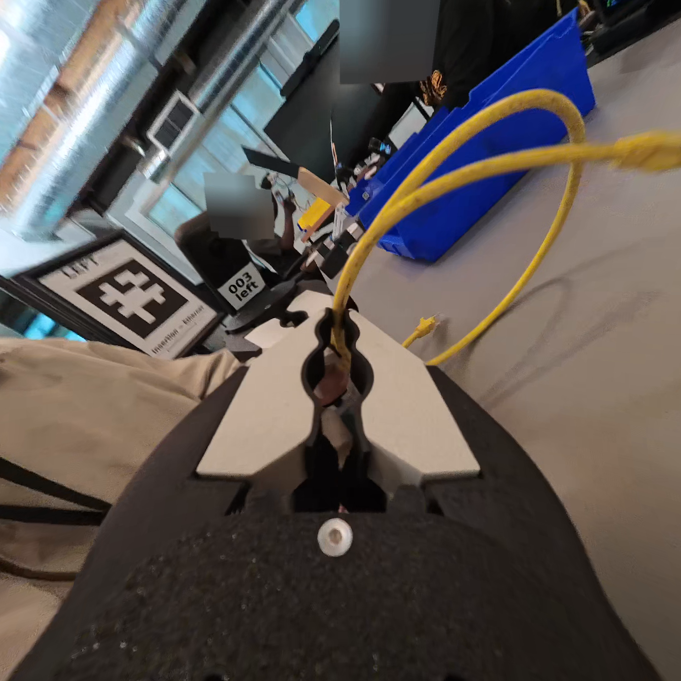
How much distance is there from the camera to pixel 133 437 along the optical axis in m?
0.308

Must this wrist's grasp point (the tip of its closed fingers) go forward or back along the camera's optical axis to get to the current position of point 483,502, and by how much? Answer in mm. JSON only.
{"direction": "back", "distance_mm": 94}

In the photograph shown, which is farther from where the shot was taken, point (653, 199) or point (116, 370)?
point (116, 370)

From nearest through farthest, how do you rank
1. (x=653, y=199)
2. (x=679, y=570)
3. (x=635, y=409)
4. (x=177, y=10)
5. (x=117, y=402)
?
(x=679, y=570) → (x=635, y=409) → (x=653, y=199) → (x=117, y=402) → (x=177, y=10)

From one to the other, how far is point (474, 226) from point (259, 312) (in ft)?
1.051

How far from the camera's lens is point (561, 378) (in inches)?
6.72

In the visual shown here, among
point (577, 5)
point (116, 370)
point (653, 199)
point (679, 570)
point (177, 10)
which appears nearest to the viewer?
point (679, 570)

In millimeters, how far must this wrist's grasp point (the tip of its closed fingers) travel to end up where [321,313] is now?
28

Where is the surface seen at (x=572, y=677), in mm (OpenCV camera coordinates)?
(30, 43, 36)

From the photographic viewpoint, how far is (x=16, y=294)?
50.9cm

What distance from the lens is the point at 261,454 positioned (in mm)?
68

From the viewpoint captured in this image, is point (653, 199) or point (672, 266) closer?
point (672, 266)

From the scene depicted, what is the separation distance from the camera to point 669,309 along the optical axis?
0.152 meters

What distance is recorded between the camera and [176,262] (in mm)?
4823

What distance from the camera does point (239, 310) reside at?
0.265 m

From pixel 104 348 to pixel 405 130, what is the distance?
15.124 ft

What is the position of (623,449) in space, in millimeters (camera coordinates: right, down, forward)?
(129, 49, 130)

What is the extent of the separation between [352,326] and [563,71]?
44.6 centimetres

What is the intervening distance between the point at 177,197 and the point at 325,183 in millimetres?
4668

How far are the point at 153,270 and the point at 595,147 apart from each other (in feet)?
2.593

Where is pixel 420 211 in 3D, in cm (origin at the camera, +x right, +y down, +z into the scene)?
(10.3, -16.6, 36.9)

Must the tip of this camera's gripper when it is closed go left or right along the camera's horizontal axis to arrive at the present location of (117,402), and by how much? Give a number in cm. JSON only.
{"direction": "left", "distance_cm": 25.7}

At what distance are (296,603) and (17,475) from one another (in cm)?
32.7

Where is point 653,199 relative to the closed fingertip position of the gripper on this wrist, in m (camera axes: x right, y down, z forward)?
(0.225, -0.086, 0.052)

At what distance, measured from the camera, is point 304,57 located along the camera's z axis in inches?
119.17

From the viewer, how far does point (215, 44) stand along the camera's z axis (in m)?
3.653

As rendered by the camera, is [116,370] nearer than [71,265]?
Yes
